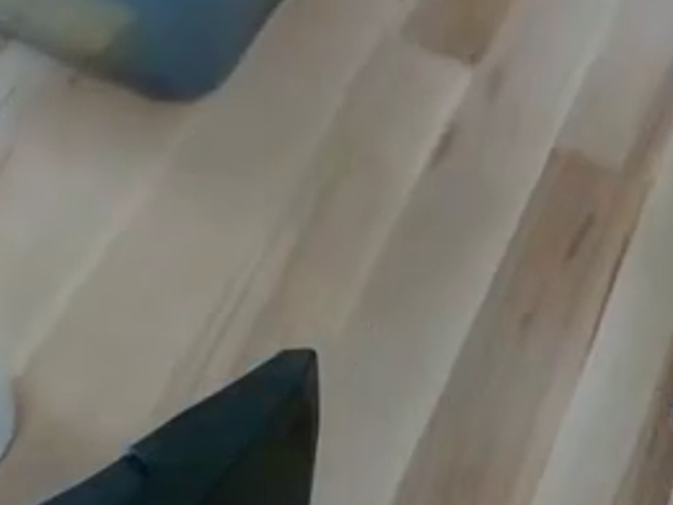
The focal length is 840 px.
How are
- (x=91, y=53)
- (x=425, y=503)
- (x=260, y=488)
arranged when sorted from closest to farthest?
(x=260, y=488) < (x=425, y=503) < (x=91, y=53)

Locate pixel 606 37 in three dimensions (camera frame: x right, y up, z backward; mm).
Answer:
(124, 98, -371)

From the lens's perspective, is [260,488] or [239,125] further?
[239,125]

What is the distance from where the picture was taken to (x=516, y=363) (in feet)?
1.000

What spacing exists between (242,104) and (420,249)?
0.097 metres

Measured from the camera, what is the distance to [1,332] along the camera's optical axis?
12.25 inches

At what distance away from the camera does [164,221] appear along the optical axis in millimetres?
330

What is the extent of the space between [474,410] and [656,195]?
4.77 inches

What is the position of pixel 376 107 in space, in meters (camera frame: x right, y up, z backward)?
(0.018, 0.061, -0.354)

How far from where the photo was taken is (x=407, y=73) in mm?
361

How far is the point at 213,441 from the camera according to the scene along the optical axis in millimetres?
79

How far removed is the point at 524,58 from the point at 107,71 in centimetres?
17.6

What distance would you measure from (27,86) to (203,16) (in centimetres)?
9.1

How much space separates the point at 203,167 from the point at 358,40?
0.297 feet

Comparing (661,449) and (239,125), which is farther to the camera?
(239,125)

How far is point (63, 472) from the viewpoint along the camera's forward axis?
29.0cm

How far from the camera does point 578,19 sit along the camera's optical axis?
1.232 ft

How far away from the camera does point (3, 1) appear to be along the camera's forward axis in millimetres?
338

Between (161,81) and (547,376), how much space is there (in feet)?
0.617

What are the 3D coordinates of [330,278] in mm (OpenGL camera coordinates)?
(-2, -10, -320)

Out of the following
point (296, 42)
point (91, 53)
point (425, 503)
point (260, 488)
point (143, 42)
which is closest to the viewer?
point (260, 488)

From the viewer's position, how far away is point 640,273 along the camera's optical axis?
320 mm
